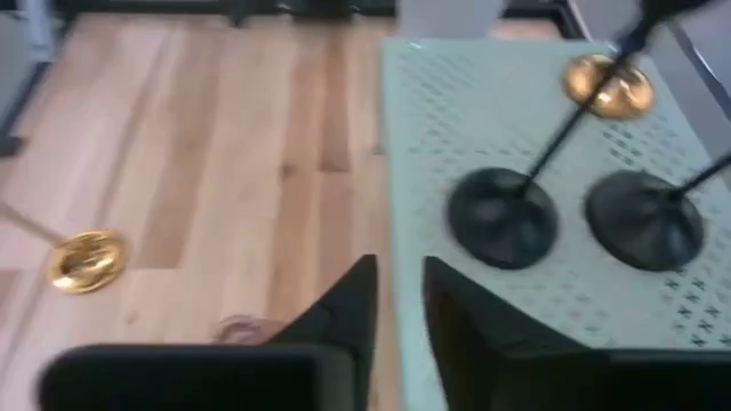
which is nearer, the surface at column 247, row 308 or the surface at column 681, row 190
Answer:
the surface at column 681, row 190
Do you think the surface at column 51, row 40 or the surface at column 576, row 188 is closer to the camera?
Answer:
the surface at column 576, row 188
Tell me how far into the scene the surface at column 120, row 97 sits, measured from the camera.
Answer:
464mm
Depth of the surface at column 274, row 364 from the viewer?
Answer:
35mm
